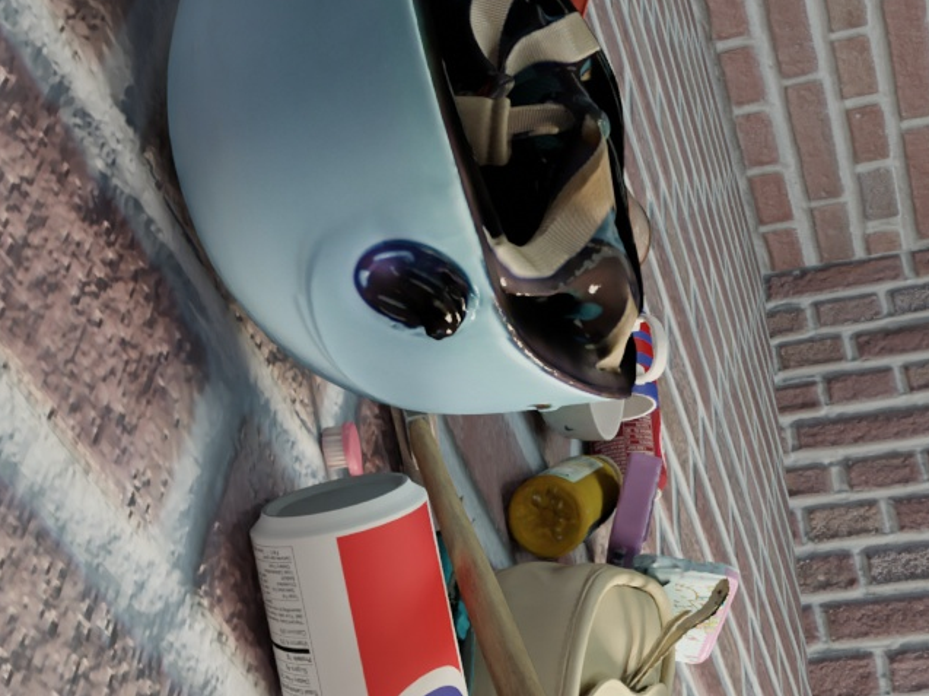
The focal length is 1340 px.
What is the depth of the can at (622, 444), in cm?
113.8
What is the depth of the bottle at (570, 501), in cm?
94.4
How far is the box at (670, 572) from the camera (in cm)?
97.9
